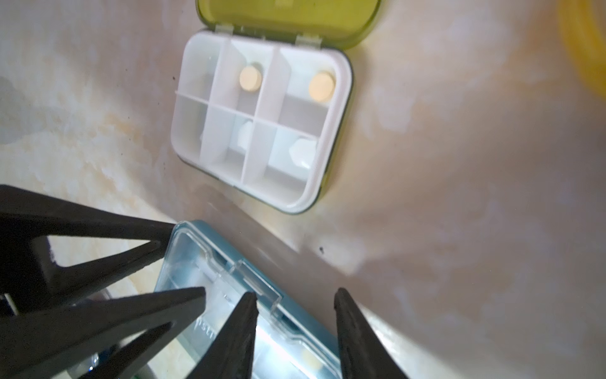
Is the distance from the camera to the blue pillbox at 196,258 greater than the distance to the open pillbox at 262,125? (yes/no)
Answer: yes
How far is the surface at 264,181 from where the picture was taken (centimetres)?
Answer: about 10.6 cm
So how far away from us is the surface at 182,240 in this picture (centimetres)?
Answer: about 13.0 cm
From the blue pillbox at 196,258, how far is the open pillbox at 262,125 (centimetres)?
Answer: about 8.9 cm
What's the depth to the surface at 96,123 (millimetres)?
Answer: about 186 mm
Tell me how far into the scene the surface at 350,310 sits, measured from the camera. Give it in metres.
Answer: about 0.080 m
